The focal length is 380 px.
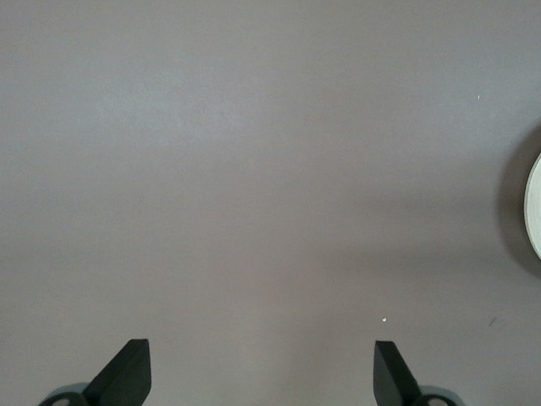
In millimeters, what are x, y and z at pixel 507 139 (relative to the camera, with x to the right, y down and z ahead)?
(378, -102, 593)

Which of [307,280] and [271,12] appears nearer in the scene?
[271,12]

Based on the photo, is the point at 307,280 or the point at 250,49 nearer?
the point at 250,49

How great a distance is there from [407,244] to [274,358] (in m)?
0.31

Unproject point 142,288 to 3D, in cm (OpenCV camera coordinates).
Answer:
(-22.3, 15.0, 66.9)

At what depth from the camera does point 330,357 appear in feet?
2.17

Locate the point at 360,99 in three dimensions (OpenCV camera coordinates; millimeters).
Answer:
(142, -162, 599)

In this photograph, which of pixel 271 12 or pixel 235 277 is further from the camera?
pixel 235 277

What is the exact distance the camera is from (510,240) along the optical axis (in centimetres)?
61.4

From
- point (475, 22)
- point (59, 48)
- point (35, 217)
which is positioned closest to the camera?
point (475, 22)

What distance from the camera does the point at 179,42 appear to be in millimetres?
608

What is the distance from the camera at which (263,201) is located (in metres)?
0.63

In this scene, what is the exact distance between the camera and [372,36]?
0.59 meters

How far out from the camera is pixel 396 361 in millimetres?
126

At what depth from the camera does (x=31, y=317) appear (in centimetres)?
69.1

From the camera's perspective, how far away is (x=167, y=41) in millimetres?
609

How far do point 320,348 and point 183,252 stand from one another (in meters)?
0.29

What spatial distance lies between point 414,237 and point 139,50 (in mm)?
535

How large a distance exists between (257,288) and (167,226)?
186 mm

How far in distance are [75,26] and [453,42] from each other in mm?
587

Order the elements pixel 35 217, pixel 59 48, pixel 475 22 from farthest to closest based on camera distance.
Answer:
pixel 35 217, pixel 59 48, pixel 475 22

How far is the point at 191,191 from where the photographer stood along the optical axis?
2.095 feet

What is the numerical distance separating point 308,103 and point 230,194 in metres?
0.19
